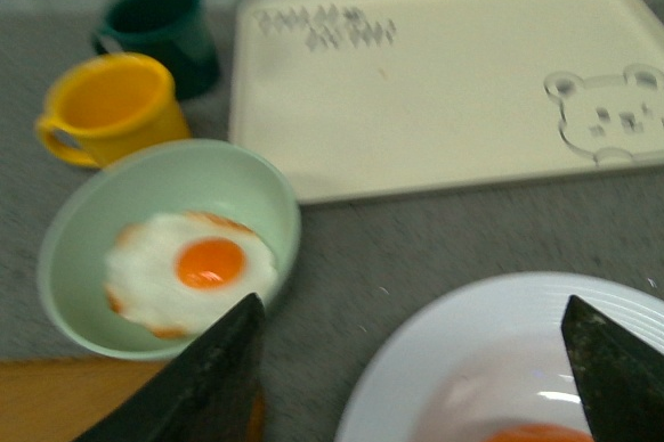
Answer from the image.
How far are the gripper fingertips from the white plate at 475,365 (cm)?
The gap is 15.1 centimeters.
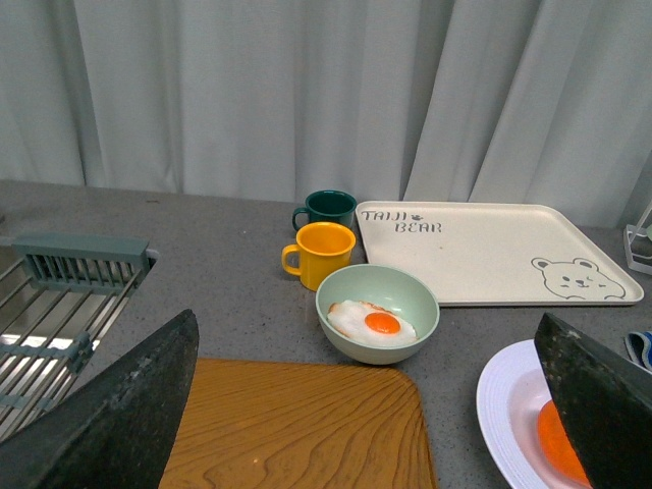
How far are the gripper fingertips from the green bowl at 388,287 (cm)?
The gap is 41.0 centimeters.
